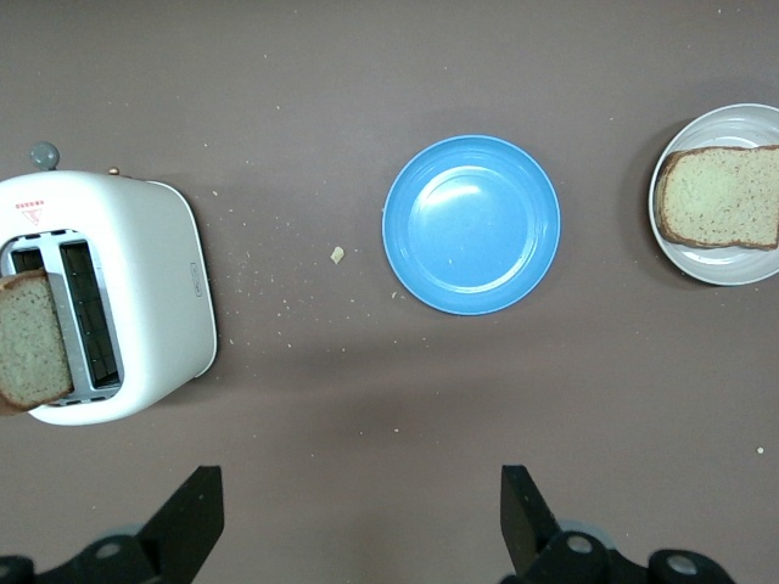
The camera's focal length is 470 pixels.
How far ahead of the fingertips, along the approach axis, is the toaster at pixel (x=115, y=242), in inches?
9.4 in
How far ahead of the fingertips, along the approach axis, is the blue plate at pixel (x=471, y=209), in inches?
15.2 in
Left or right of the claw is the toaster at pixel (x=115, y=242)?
left
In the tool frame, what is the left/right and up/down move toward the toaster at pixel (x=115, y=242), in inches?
left by 8.8 in and up by 3.4 in
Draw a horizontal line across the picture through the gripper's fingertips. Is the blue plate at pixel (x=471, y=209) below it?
no
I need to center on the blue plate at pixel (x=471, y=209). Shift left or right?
right
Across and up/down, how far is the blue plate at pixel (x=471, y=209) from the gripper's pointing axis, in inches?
right by 3.9 in and up by 5.1 in
